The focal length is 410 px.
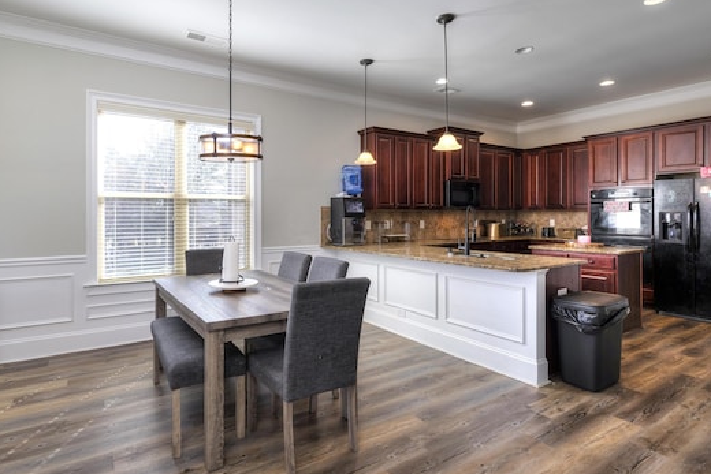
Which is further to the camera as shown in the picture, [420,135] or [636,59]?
[420,135]

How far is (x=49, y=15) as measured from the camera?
3.24 meters

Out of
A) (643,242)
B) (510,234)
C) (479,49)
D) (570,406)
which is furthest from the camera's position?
(510,234)

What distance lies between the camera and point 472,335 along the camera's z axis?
12.0ft

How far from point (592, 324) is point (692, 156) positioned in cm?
359

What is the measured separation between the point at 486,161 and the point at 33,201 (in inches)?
232

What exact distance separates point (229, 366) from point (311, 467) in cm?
66

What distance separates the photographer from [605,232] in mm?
5841

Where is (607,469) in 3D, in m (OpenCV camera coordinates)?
(1.25, 1.15, 2.15)

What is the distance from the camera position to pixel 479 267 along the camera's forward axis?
3.35 m

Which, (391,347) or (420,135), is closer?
(391,347)

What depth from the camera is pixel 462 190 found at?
6187mm

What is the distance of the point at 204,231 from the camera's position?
439cm

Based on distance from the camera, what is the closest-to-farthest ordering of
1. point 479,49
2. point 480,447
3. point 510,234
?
point 480,447 → point 479,49 → point 510,234

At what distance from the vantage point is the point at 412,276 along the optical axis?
425cm

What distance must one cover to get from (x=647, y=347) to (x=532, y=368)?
162cm

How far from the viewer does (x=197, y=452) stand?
2176mm

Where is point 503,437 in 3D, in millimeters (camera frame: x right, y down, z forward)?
(835, 1138, 2416)

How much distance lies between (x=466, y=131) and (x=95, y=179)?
16.2 ft

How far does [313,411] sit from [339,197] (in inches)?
116

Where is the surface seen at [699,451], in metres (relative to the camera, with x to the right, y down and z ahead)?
(1.81, 1.13, 2.31)

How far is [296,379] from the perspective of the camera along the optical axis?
80.0 inches

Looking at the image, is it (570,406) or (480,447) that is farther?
(570,406)
